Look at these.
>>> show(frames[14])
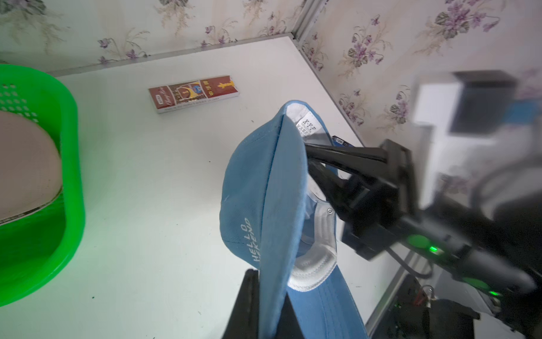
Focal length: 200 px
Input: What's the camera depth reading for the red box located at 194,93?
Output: The depth is 43.0 cm.
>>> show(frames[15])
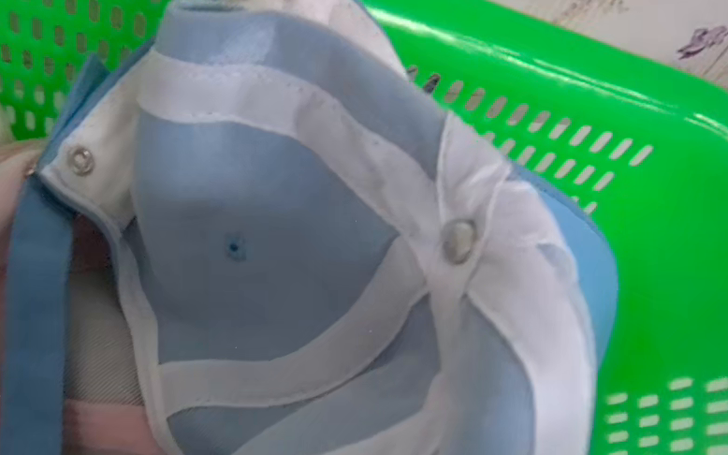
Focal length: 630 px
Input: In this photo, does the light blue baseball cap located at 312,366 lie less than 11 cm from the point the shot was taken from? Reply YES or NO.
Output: NO.
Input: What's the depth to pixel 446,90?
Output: Approximately 21.6 cm.
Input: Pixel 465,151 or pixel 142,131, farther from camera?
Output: Pixel 142,131 is the farther one.
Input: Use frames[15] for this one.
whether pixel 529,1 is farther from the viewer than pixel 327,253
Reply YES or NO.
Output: YES.
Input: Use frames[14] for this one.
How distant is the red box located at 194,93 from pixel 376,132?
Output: Roughly 57.8 cm in a straight line.
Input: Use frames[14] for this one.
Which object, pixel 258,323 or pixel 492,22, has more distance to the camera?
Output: Pixel 492,22, by depth.
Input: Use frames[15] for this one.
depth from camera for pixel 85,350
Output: Roughly 17.5 cm.
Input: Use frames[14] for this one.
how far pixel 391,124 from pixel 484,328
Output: Looks like 47.9 cm.
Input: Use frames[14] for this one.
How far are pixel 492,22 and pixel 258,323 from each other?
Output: I'd say 67.3 cm.
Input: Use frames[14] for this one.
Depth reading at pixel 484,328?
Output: 34.0 cm, roughly.
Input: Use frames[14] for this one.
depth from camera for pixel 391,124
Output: The camera is 63.7 cm from pixel 391,124.
